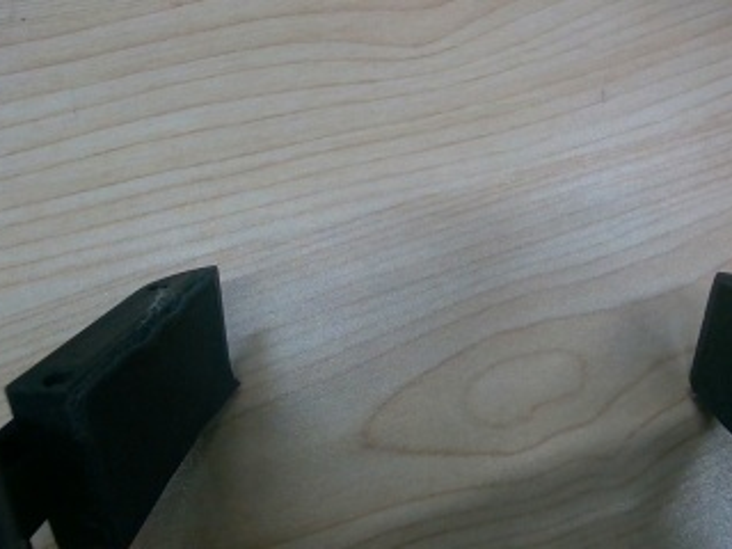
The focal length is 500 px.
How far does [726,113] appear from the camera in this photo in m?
0.117

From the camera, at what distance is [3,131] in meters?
0.131

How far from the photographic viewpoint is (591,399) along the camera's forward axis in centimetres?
9.1

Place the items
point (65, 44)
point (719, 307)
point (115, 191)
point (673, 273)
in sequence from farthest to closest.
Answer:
point (65, 44) → point (115, 191) → point (673, 273) → point (719, 307)

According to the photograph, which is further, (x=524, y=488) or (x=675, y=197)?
(x=675, y=197)

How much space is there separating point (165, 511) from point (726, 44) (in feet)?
0.570

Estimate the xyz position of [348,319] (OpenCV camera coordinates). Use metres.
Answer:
(-0.003, 0.009, 0.102)

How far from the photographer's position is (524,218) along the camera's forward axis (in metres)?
0.109

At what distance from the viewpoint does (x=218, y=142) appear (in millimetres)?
125

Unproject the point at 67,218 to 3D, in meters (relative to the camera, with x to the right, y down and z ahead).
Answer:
(-0.067, -0.013, 0.119)

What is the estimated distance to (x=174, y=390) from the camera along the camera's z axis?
0.241 ft

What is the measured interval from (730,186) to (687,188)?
0.011m

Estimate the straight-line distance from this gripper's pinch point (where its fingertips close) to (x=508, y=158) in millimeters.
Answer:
38

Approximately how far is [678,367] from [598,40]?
3.60 inches

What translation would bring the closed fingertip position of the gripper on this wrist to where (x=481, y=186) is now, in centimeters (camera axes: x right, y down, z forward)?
(0.6, -2.8, 0.1)

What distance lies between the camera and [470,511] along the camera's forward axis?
85 mm

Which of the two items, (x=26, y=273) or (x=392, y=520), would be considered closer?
(x=392, y=520)

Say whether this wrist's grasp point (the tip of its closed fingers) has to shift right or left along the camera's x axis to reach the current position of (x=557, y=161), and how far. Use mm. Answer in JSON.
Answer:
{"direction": "right", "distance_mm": 25}

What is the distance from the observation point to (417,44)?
0.134 meters

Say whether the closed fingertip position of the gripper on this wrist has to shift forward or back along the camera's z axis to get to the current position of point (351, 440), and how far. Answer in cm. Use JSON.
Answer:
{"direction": "back", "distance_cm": 2.0}

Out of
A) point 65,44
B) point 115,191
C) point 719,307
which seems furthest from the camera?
point 65,44

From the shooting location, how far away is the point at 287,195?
0.116 meters

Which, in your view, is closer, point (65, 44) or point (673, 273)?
point (673, 273)

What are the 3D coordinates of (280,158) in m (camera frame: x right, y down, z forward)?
(-0.020, -0.028, 0.121)

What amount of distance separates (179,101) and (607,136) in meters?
0.108

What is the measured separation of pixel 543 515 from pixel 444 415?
2.4 cm

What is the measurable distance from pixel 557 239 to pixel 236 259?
0.229 feet
